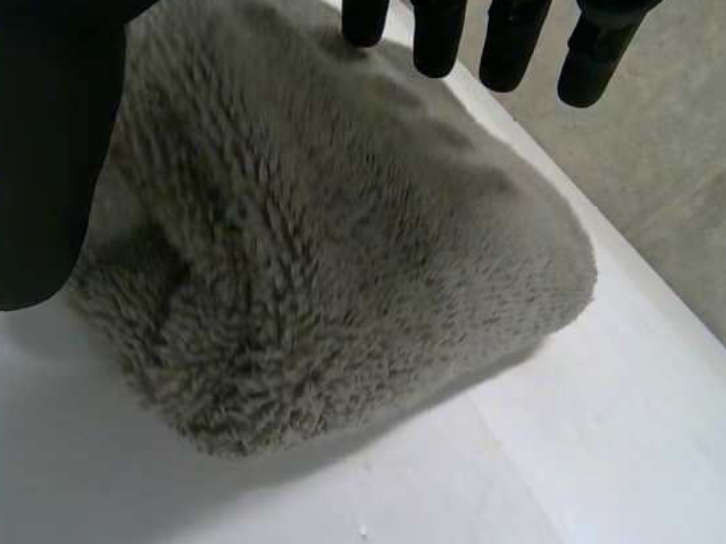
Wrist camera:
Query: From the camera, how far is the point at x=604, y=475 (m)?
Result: approx. 0.219 metres
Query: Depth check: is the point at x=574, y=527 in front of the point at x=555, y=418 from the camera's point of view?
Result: yes
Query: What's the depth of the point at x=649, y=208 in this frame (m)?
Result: approx. 0.650 metres
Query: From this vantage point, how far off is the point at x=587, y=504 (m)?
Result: approx. 0.198 metres
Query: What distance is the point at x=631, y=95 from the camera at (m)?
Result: approx. 0.665 metres
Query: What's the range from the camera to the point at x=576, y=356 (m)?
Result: approx. 0.283 metres
